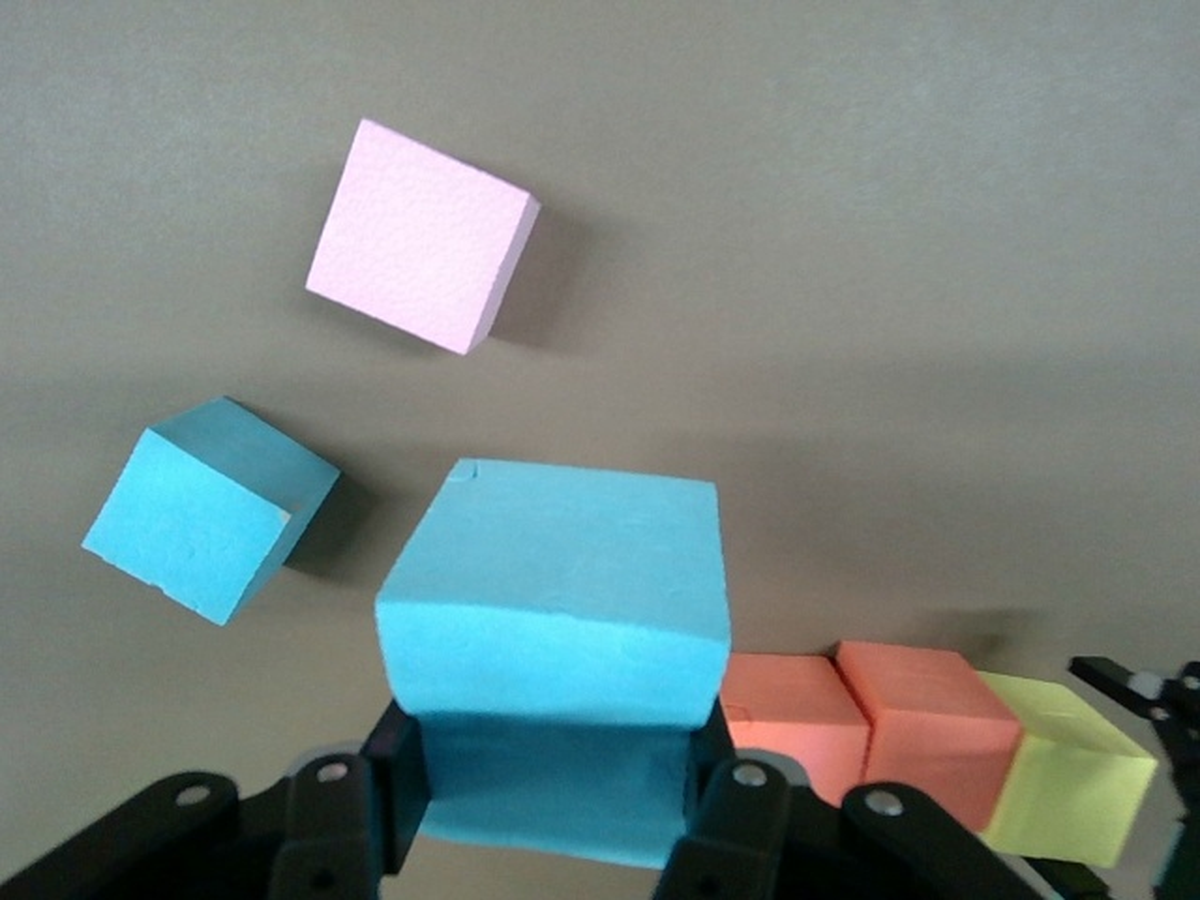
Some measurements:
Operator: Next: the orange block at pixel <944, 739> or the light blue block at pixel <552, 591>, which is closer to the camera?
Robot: The light blue block.
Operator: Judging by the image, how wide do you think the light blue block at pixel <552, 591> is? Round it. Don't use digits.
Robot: Six centimetres.
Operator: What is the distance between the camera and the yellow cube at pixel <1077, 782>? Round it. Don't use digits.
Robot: Thirty-two centimetres.
